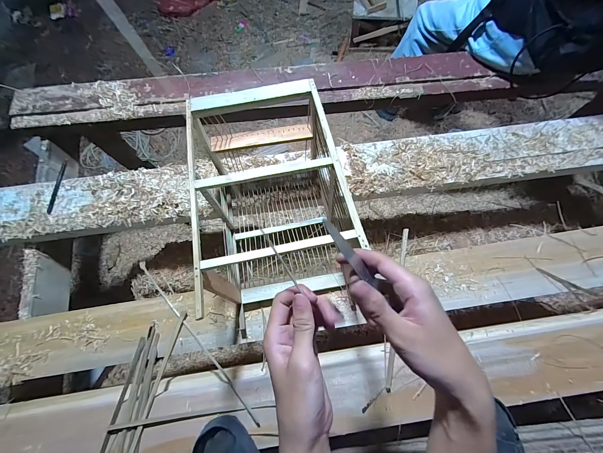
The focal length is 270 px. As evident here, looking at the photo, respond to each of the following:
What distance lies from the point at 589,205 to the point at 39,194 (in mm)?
1784

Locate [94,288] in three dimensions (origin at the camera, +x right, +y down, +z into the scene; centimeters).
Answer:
(-83.4, 24.9, 110.5)

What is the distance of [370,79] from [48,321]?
2.938ft

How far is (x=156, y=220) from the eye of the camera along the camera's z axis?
2.063ft

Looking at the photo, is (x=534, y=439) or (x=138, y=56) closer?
(x=534, y=439)

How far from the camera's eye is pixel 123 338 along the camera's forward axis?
53.1 cm

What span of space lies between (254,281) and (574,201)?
128.2 centimetres

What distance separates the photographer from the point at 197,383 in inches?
20.66

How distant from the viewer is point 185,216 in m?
0.63

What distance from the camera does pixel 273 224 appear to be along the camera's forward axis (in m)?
0.59

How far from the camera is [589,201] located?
1.07 m

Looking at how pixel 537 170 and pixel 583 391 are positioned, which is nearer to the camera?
pixel 583 391

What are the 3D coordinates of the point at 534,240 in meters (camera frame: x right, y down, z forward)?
(0.465, 0.028, 0.545)

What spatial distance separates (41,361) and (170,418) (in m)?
0.28

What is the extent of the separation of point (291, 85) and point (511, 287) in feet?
1.81

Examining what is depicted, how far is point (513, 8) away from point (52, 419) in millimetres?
1203

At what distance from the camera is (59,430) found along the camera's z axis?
470 mm

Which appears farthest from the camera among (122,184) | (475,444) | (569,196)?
(569,196)

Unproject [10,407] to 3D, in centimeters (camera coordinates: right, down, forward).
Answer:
(-56.2, 35.0, 52.9)

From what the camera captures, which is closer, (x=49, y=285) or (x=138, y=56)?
(x=49, y=285)

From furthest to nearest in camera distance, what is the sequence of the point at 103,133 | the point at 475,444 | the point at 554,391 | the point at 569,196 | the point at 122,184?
1. the point at 569,196
2. the point at 103,133
3. the point at 122,184
4. the point at 554,391
5. the point at 475,444

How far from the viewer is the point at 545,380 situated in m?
0.49

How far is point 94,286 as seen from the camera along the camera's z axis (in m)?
1.11
